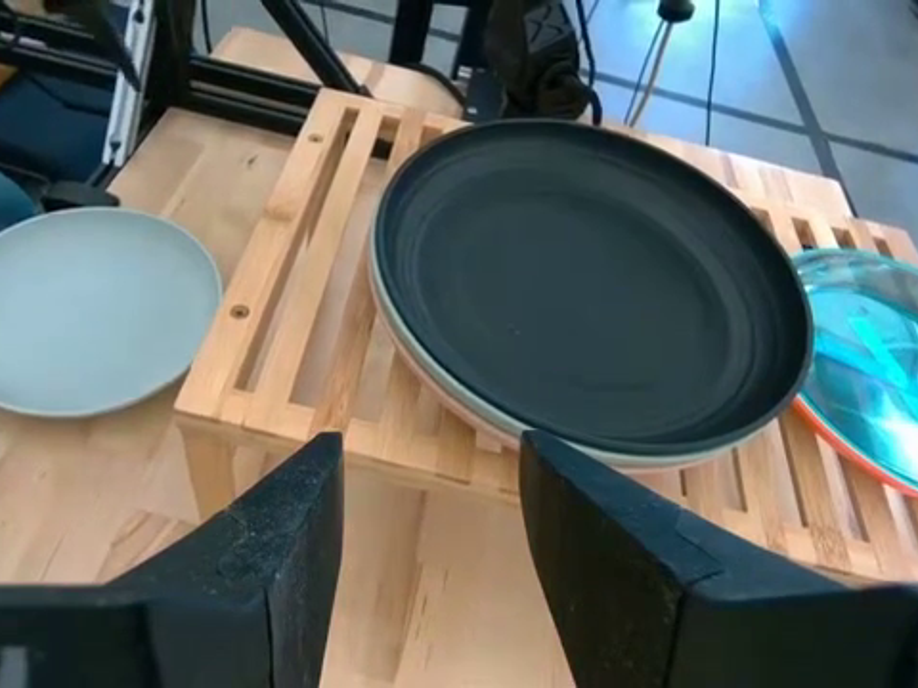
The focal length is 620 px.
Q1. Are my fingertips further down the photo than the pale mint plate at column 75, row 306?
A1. yes

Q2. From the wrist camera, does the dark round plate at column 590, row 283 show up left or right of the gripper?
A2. right

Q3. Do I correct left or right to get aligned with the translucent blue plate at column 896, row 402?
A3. right

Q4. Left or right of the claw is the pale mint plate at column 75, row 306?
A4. left

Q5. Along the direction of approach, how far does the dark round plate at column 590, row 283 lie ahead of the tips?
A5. 187 mm

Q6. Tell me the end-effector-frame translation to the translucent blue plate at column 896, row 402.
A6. 246 mm right, 76 mm down, 180 mm forward

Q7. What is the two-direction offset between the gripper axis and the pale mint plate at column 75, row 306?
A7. 242 mm left, 80 mm down

